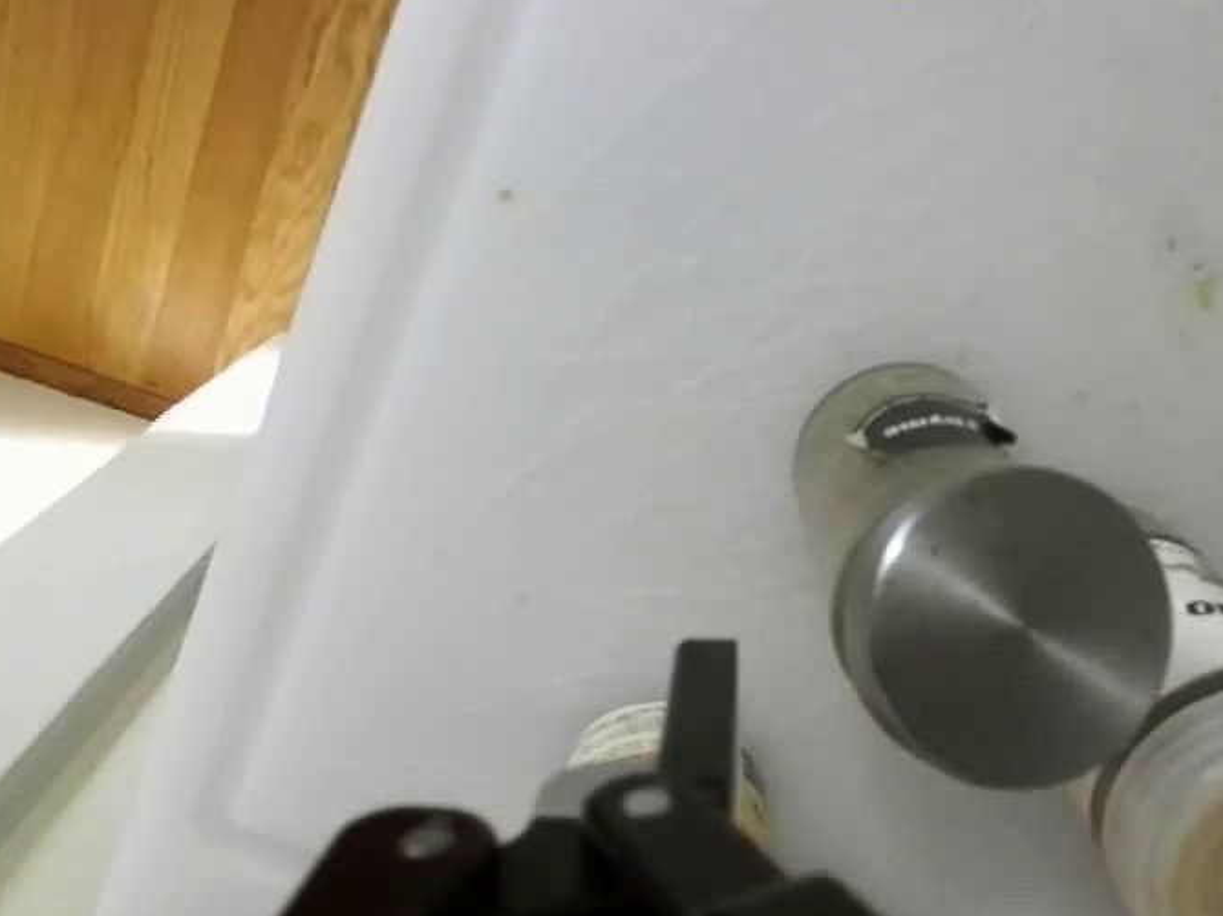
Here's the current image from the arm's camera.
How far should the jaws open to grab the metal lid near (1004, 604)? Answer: That'd be about 1.7 inches.
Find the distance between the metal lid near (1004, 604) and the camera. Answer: It's about 7.1 inches away.
